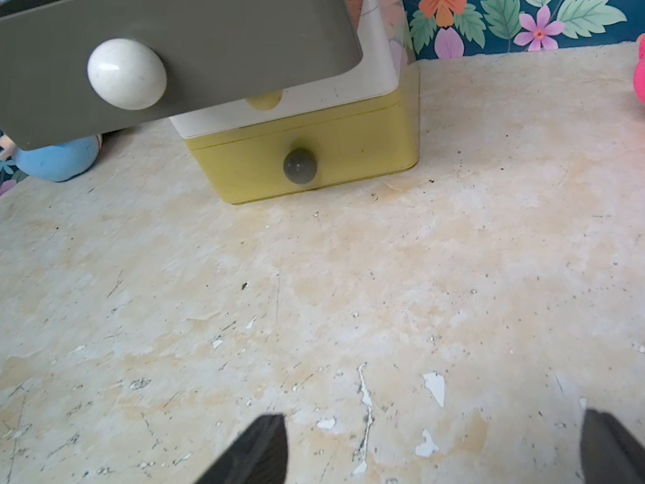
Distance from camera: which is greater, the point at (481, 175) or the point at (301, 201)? the point at (301, 201)
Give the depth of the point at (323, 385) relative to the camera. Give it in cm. 26.2 centimetres
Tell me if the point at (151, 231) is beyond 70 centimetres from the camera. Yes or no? no
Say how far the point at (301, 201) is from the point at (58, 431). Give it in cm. 22.0 centimetres
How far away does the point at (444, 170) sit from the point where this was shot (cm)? 35.2 centimetres
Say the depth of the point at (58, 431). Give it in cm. 32.5 centimetres
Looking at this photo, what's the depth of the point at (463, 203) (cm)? 31.5 centimetres
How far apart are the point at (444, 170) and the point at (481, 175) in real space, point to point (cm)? 3.5 centimetres
